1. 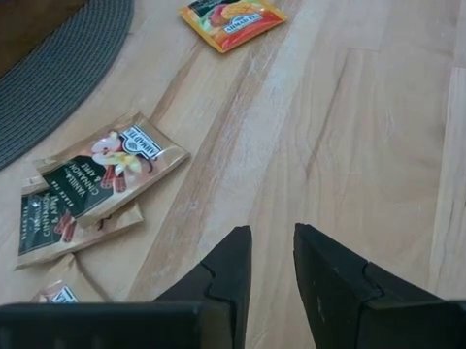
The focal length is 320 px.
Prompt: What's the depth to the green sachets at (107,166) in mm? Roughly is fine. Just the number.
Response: 194

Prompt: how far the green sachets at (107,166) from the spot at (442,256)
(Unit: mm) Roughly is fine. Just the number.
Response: 190

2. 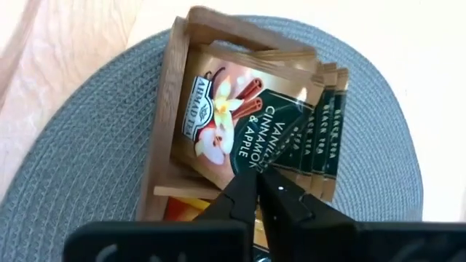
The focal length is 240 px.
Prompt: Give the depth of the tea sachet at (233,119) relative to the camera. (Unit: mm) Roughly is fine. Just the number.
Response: 115

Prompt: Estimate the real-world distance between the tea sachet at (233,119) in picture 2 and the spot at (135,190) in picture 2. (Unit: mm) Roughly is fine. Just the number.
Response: 77

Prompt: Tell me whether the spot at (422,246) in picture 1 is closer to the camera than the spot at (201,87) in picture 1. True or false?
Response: True.

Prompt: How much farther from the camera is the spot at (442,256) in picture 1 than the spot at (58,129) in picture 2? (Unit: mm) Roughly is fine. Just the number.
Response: 21

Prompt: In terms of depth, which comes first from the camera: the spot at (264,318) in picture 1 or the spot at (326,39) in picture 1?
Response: spot at (264,318) in picture 1

